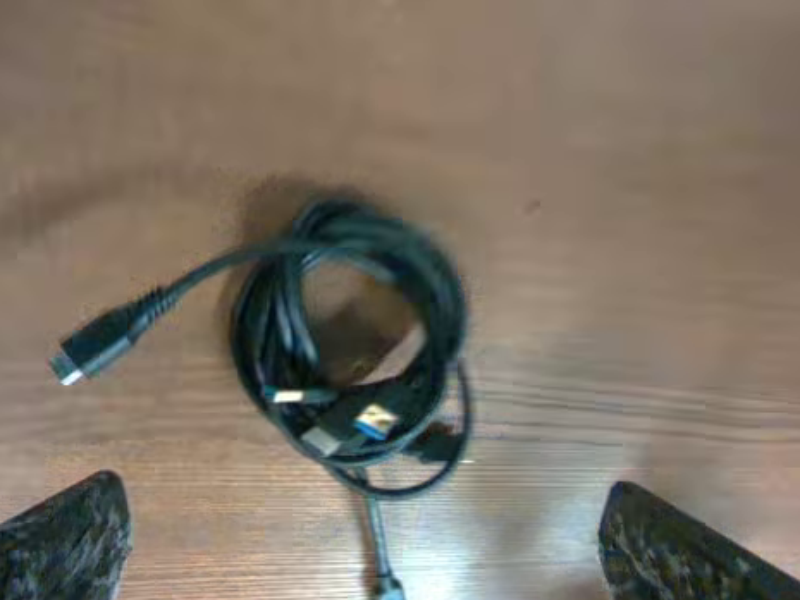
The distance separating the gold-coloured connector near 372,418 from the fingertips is 17.0 cm.
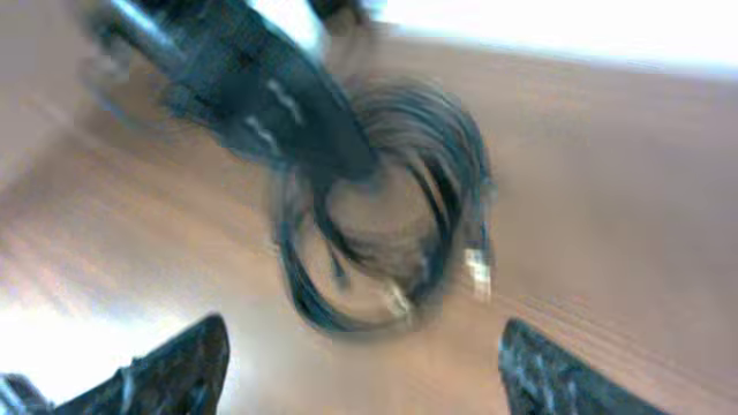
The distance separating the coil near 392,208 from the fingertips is 36.8 cm.
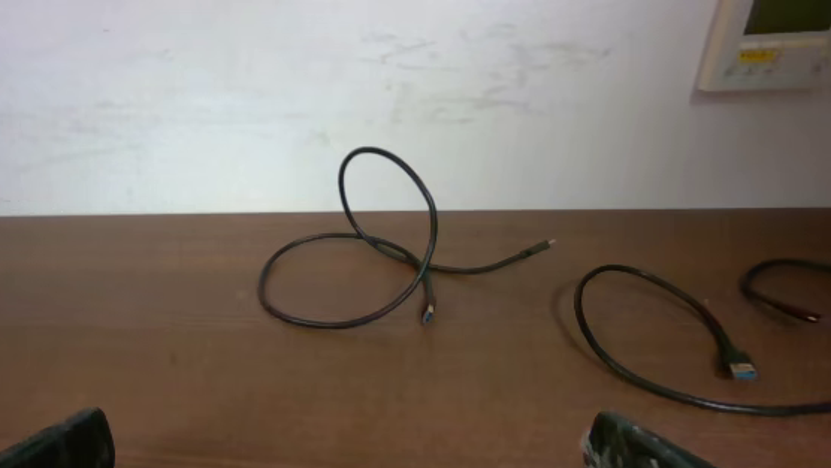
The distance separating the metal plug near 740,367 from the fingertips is 36.6 cm.
